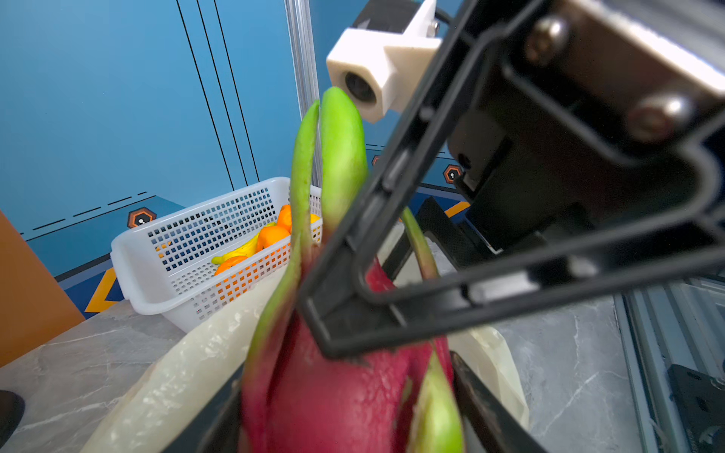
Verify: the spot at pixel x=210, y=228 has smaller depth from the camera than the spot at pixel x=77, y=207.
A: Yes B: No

B

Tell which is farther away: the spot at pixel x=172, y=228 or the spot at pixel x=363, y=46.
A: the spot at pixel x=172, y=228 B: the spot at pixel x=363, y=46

A

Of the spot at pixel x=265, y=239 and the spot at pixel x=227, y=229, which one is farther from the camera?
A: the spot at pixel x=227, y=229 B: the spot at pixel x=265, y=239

A

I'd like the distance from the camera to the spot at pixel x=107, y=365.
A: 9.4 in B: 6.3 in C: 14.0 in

C

